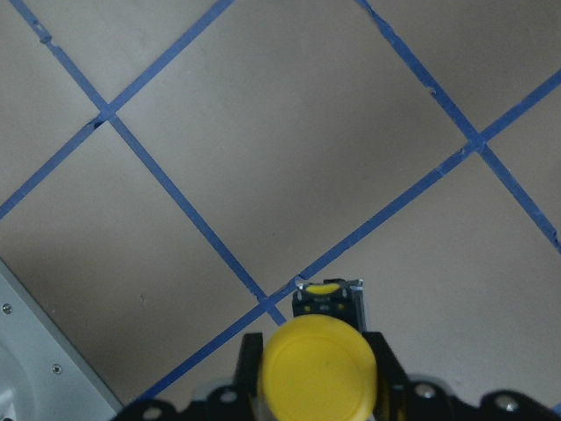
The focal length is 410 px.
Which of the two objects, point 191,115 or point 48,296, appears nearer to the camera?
point 191,115

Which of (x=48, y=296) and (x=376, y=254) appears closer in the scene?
(x=376, y=254)

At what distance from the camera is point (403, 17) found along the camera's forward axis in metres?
0.35

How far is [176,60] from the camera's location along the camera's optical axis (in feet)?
1.25

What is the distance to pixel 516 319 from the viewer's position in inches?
14.45

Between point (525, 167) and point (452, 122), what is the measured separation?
0.238 feet

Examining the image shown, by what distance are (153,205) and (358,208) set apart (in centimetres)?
19.7

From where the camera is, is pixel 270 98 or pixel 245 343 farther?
pixel 270 98

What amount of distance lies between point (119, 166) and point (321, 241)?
0.21 meters

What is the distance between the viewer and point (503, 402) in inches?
4.02

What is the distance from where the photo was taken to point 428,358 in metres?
0.38

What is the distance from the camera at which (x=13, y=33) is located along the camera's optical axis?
0.40 m

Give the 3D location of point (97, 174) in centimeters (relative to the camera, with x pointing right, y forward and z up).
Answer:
(-18.0, 40.4, 3.6)

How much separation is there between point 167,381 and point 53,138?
0.885ft

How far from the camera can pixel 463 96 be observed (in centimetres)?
35.1

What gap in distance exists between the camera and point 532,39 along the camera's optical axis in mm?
337

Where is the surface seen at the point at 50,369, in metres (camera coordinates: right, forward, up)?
(-0.238, 0.425, -0.165)

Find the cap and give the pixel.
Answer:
(316,364)
